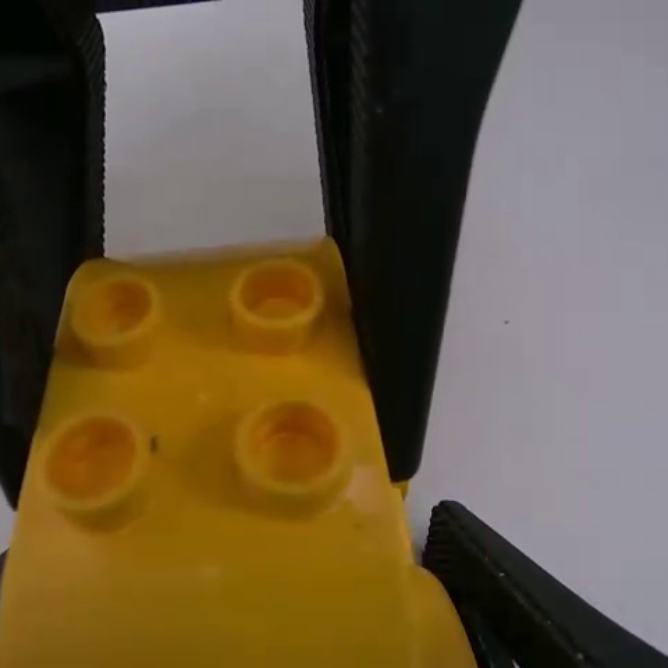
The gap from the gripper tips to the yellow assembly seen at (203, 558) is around 5.2 cm.
